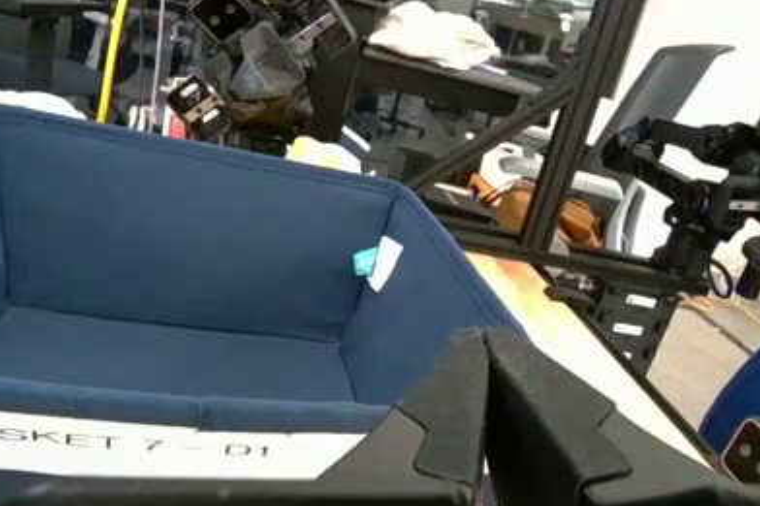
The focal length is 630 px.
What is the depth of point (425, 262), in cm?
38.7
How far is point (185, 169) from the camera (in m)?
0.424
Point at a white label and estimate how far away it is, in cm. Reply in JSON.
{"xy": [388, 249], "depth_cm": 44.6}
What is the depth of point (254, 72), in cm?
53.9
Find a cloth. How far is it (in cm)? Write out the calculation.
Location: (439, 37)
Edges: (429, 61), (443, 14)
Size in pixels = sqrt((443 - 429)^2 + (61 - 14)^2) = 49 px
Physical size: about 14.9 cm
Distance from the camera = focal length * physical size / size in pixels = 630 * 14.9 / 49 = 191.6 cm
